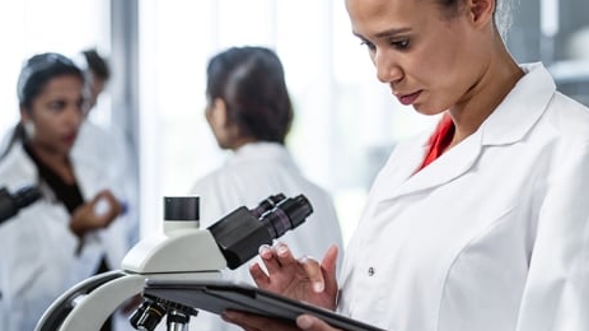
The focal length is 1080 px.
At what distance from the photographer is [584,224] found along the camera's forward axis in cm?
116

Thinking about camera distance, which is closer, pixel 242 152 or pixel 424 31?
pixel 424 31

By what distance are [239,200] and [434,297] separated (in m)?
1.30

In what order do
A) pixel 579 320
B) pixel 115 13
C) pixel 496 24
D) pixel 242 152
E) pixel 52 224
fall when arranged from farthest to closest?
pixel 115 13, pixel 52 224, pixel 242 152, pixel 496 24, pixel 579 320

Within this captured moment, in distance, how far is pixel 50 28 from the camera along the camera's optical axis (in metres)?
4.46

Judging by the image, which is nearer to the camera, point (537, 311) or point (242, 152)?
point (537, 311)

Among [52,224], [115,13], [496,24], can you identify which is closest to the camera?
[496,24]

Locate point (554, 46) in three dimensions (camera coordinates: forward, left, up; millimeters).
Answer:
(4949, -1200, 550)

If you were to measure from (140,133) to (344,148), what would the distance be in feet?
2.99

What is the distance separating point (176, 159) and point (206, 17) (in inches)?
24.5

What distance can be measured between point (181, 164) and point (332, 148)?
68cm

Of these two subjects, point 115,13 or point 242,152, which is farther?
point 115,13

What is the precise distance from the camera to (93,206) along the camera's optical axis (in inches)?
156

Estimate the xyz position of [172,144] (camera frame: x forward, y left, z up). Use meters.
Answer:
(4.59, 0.52, 0.09)

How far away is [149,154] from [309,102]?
2.44ft

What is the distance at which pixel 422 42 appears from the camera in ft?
4.20

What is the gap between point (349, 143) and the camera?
4.84m

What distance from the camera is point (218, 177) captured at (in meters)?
2.56

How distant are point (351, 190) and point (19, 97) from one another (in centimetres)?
156

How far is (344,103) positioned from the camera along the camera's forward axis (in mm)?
4815

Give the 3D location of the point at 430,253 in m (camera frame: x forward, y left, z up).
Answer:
(1.28, -0.16, -0.10)

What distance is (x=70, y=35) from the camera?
4530 mm

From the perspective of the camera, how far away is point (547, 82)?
4.40 ft
